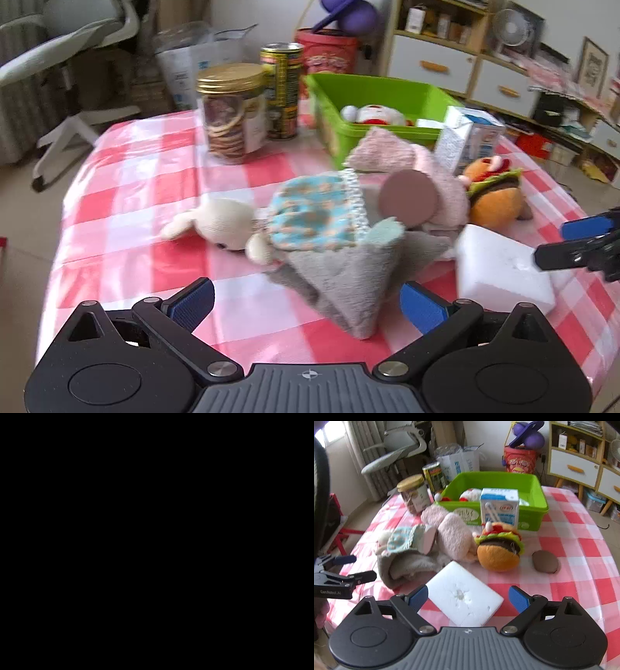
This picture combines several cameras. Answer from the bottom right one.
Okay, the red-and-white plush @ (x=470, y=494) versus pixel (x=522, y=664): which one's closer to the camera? pixel (x=522, y=664)
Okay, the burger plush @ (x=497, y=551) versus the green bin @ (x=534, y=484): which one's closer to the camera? burger plush
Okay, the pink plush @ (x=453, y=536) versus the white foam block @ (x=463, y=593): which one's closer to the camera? white foam block
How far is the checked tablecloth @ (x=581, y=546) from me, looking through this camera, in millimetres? 248
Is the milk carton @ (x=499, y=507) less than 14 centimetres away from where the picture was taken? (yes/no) no
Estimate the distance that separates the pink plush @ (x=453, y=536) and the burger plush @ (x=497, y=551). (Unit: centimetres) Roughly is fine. 8
